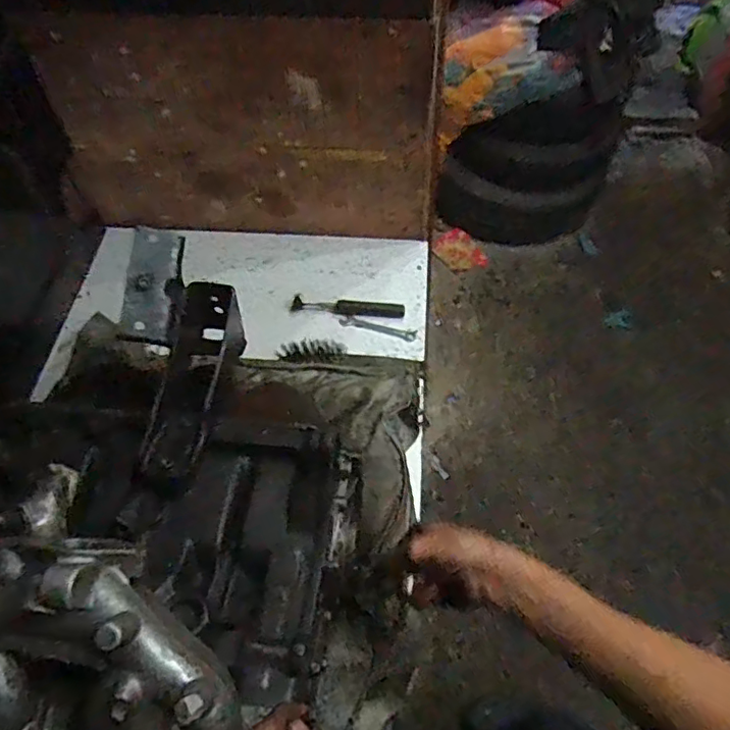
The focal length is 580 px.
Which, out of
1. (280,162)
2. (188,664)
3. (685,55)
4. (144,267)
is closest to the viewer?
(188,664)

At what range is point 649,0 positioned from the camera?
146.1cm

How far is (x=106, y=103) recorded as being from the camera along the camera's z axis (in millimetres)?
803

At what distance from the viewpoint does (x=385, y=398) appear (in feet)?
2.351

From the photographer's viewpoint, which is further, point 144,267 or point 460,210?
point 460,210

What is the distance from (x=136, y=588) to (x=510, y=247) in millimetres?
1665

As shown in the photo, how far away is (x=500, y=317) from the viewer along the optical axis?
5.543 feet

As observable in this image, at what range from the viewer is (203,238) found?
0.954 metres

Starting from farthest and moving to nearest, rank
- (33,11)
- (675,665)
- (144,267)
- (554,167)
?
(554,167)
(33,11)
(144,267)
(675,665)

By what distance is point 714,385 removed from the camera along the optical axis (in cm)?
158.5

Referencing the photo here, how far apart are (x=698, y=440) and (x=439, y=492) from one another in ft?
2.399

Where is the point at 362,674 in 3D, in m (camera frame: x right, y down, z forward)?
(-0.003, 0.311, 0.580)

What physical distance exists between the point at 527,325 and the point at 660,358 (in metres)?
0.386

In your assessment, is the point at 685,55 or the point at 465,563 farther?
the point at 685,55

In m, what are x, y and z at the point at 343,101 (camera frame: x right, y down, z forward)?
(-0.030, -0.356, 0.780)

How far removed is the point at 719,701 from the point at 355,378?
482 millimetres

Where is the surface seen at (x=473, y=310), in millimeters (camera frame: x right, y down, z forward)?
(319, -160, 1693)

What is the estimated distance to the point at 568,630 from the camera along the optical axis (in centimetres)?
43.0

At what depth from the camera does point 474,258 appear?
1.842 meters

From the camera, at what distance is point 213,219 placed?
97.0 centimetres

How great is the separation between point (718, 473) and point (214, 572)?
1.473 metres

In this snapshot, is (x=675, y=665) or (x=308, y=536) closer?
(x=675, y=665)

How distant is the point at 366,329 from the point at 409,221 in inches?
7.98
